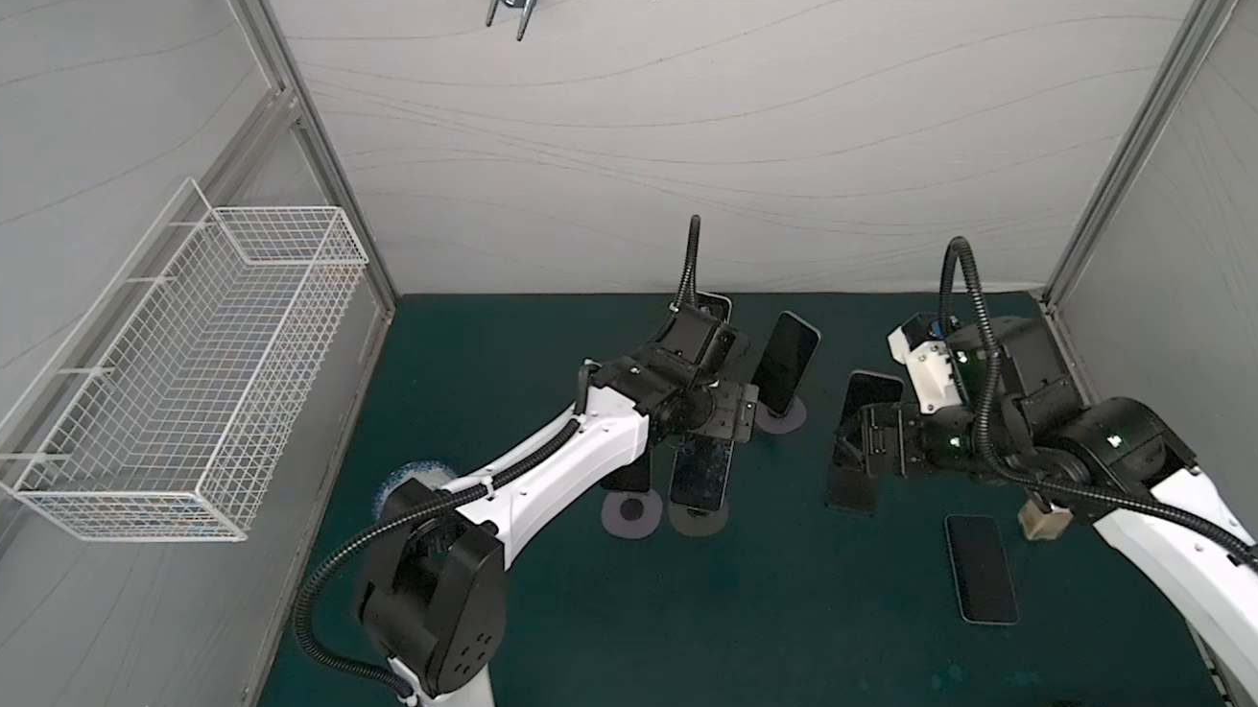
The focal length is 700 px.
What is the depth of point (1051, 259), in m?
1.24
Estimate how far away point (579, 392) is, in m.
0.59
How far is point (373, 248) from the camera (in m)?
1.17
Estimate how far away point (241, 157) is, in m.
0.83
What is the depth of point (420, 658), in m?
0.47
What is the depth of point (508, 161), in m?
1.07
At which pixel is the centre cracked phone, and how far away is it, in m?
(703, 481), 0.916 m
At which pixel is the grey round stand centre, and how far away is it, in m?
(694, 522), 0.970 m
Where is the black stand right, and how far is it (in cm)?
(854, 488), 101.6 cm
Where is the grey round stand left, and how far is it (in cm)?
(629, 513), 98.1 cm
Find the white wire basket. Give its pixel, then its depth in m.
(160, 414), 0.689 m
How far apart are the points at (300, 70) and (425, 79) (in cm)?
16.5
